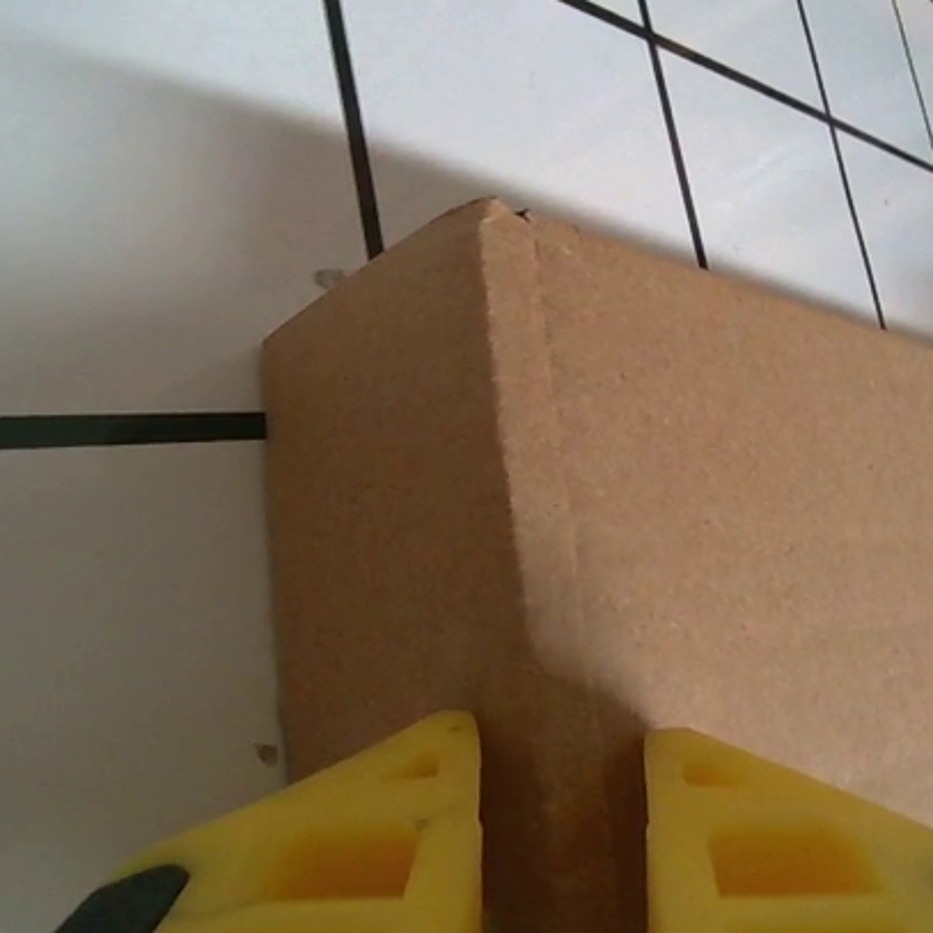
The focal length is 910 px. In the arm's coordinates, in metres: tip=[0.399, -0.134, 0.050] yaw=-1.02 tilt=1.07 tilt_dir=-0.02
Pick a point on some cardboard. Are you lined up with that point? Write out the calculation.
Cardboard: at (601, 494)
Where the gripper would land, going straight down: (552, 773)
Offset right in the image ~ 0.002 m
Offset up in the image ~ 0.029 m
Image right, in the arm's axes = (cos(yaw), sin(yaw)) = (cos(-1.02), sin(-1.02)) = (0.523, -0.852)
Image up, in the arm's axes = (-sin(yaw), cos(yaw)) = (0.852, 0.523)
Move = offset right * image right + offset up * image up = 0.002 * (0.523, -0.852) + 0.029 * (0.852, 0.523) = (0.026, 0.013) m
New position = tip + move = (0.399, -0.134) + (0.026, 0.013) = (0.425, -0.121) m
Length of the move = sqrt(0.026**2 + 0.013**2) = 0.029 m
Lined up (within 0.02 m)? 0.029 >= 0.02, so no
